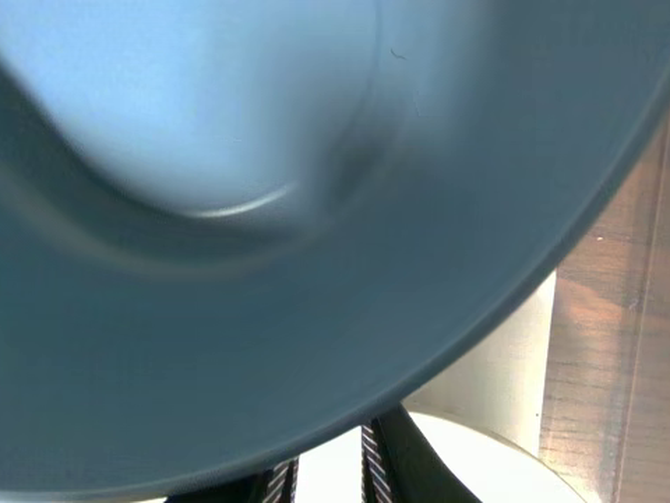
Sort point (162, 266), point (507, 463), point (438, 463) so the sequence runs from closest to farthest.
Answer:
1. point (438, 463)
2. point (162, 266)
3. point (507, 463)

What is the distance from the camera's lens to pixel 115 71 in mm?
124

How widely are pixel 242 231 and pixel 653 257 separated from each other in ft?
0.412

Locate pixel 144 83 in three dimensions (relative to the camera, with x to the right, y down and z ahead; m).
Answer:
(-0.053, -0.047, 0.124)

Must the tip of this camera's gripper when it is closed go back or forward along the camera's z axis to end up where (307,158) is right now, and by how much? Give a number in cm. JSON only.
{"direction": "forward", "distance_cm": 3.0}

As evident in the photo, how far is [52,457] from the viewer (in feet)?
0.218

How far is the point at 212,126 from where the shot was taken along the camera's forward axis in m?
0.125

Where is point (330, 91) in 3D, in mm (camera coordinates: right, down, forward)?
(-1, -43, 122)

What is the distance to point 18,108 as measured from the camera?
124 mm

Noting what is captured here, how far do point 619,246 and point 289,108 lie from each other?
109 mm

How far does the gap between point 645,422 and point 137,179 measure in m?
0.171

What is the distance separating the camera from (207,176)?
12.6 centimetres

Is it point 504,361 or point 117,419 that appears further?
point 504,361

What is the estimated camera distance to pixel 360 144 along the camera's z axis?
12.0 centimetres

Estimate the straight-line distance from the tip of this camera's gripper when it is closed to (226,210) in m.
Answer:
0.063

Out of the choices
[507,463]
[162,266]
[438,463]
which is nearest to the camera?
[438,463]

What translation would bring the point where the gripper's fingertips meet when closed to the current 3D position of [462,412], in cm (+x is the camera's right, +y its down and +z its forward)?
(4.3, 1.7, 5.0)

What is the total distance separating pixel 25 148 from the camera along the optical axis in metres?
0.123

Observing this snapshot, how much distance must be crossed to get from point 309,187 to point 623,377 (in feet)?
0.375

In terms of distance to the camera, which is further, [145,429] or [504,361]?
[504,361]

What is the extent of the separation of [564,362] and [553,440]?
0.083 feet

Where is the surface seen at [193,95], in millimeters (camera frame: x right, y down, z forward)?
(-39, -43, 124)

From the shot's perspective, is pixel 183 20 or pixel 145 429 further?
pixel 183 20

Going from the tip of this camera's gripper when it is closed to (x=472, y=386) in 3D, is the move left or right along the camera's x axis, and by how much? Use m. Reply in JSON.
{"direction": "right", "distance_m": 0.046}

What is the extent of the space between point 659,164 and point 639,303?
0.043 meters

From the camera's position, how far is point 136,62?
12.3 cm

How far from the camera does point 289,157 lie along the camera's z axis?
125mm
